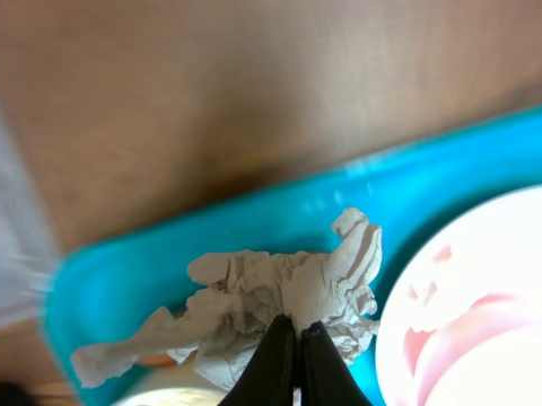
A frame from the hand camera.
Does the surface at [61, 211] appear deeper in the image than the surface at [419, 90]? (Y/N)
Y.
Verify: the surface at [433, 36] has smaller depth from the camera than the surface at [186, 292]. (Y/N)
Y.
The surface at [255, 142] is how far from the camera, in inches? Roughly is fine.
Roughly 8 in.
